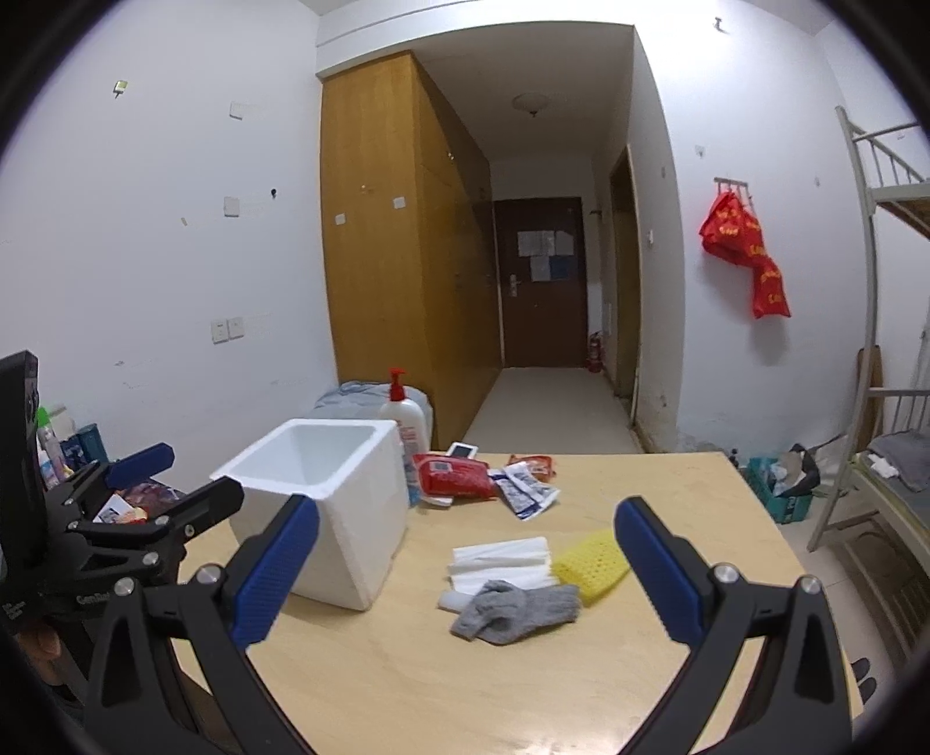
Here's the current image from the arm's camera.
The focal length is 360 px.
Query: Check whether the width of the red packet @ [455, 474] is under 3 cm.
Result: no
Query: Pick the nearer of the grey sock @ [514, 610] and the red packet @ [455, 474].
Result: grey sock
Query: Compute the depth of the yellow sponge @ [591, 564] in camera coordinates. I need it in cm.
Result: 33.4
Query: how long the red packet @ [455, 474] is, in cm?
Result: 11.1
